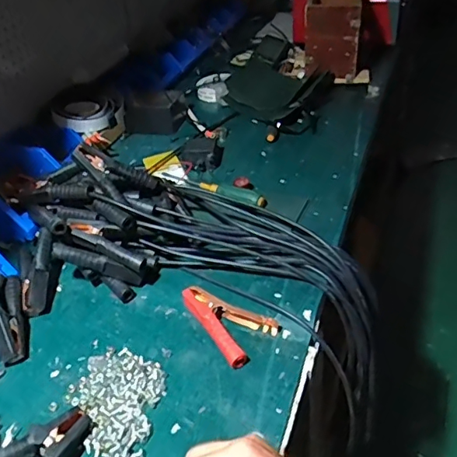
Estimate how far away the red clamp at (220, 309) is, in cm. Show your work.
Opposite edges: (182, 290), (248, 361)
Real span ≈ 13.1 cm
Apparent span = √((248 − 182)² + (361 − 290)²) = 97 px
Focal length ≈ 500 px
Distance = focal length × real span / apparent span = 500 × 13.1 / 97 = 67.5 cm
